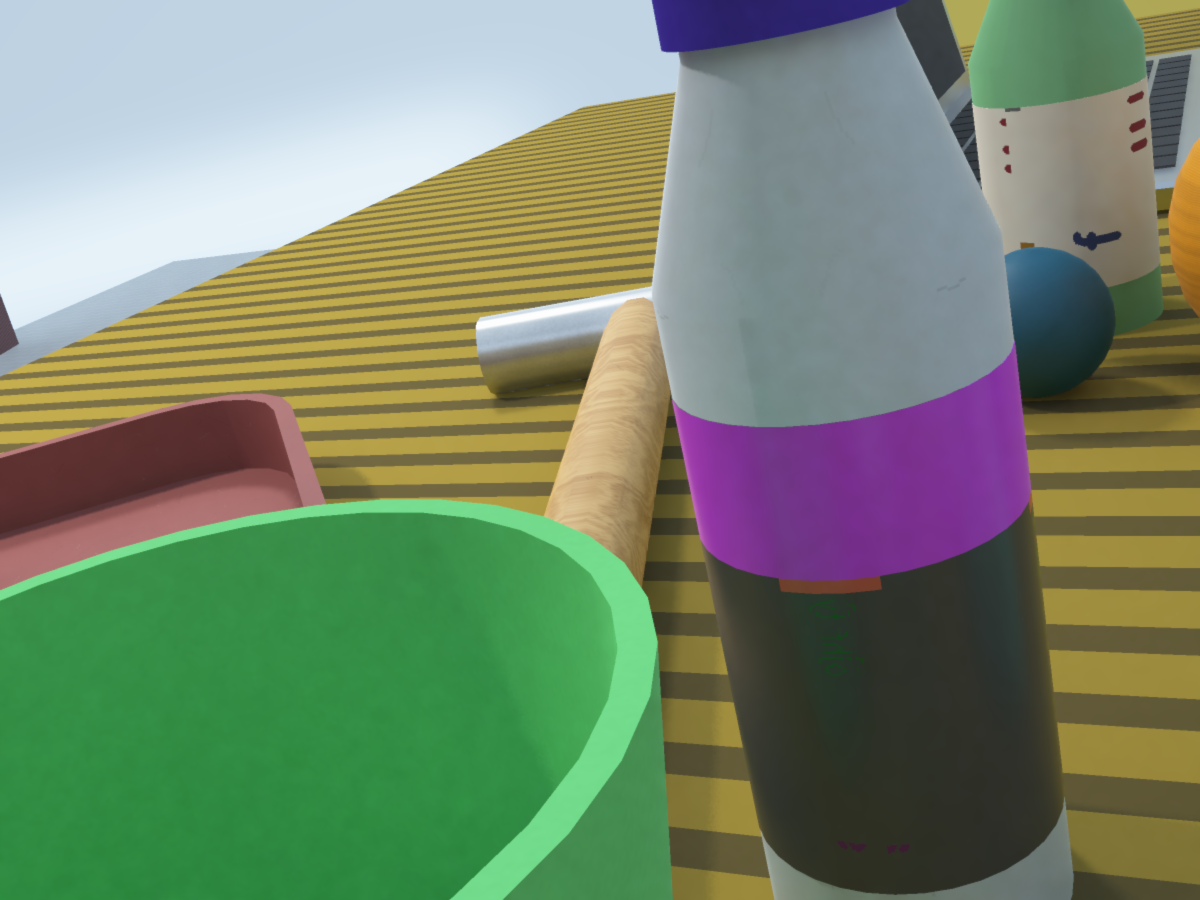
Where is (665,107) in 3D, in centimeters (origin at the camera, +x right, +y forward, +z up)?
(5.2, 111.0, 27.4)

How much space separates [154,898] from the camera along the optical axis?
0.486ft

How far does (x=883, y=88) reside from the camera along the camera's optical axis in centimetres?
15.6

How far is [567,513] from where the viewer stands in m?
0.301

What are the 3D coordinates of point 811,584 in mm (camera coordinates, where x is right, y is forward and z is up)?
(26, 169, -16)

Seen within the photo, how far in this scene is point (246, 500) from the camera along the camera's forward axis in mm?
424

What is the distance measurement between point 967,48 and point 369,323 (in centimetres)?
63.2

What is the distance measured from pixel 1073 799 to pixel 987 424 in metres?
0.082

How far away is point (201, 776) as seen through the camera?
0.148m

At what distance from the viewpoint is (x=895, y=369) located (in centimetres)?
15.8

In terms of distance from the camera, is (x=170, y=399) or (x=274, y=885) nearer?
(x=274, y=885)

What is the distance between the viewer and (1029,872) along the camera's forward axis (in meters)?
0.186

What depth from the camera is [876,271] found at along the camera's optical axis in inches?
6.09

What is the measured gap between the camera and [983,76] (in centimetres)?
39.7

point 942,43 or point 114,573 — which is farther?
point 942,43

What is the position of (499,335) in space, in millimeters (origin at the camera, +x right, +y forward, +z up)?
(-34, 467, 38)

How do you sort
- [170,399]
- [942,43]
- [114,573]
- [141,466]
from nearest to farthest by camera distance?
[114,573] → [141,466] → [170,399] → [942,43]

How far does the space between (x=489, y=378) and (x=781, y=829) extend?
0.295m

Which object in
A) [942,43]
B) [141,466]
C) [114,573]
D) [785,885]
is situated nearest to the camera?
[114,573]

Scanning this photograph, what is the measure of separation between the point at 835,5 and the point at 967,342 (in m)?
0.041

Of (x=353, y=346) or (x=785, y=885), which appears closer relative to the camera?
(x=785, y=885)

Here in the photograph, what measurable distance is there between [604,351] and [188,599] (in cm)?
27.9

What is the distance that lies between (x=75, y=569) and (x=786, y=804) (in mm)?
98
